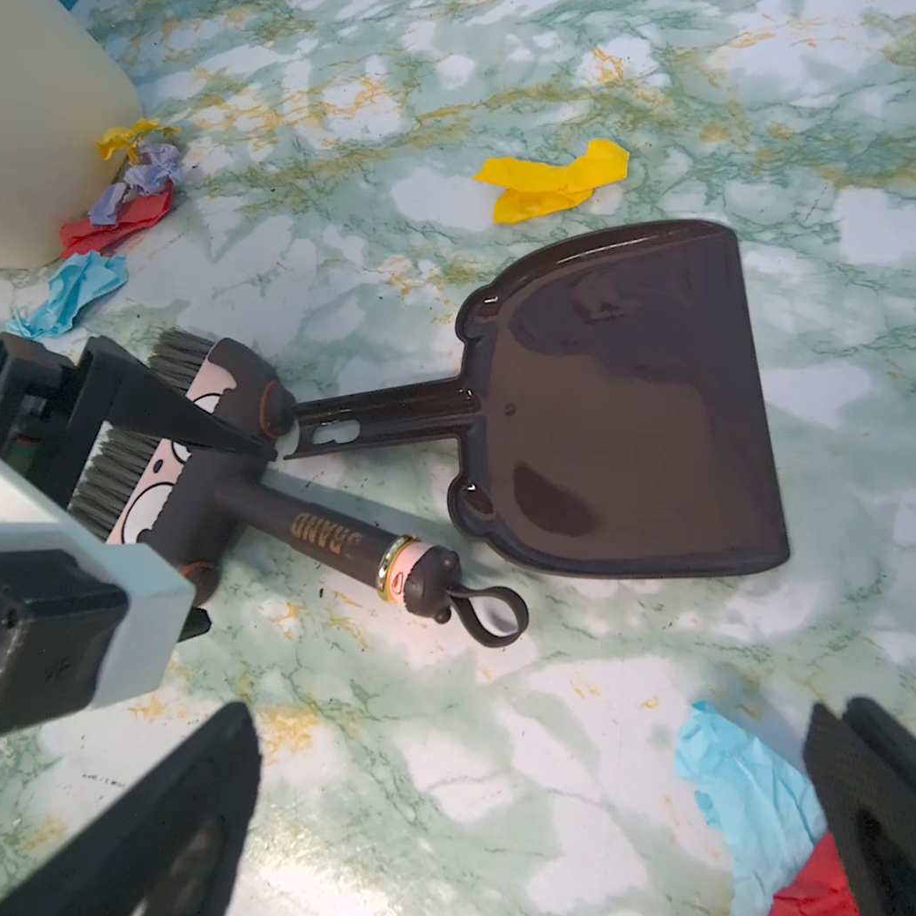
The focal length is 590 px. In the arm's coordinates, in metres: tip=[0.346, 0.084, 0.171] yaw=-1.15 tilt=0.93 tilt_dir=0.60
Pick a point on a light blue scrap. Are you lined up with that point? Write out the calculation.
Light blue scrap: pixel (748, 786)
Where the gripper would land if lowered straight down: (632, 703)
Offset right in the picture ≈ 0.040 m
Offset up in the picture ≈ -0.023 m
Picture right, in the arm's axes = (cos(yaw), sin(yaw)) = (cos(-1.15), sin(-1.15)) = (0.408, -0.913)
Picture up, in the arm's axes = (-sin(yaw), cos(yaw)) = (0.913, 0.408)
Move = offset right · picture right + offset up · picture up = 0.040 · (0.408, -0.913) + (-0.023) · (0.913, 0.408) = (-0.005, -0.046) m
Goal = tip + move = (0.346, 0.084) + (-0.005, -0.046) = (0.341, 0.038) m
Length of the move = √((-0.005)² + (-0.046)²) = 0.046 m
Lined up (within 0.02 m)? 0.046 ≥ 0.02, so no
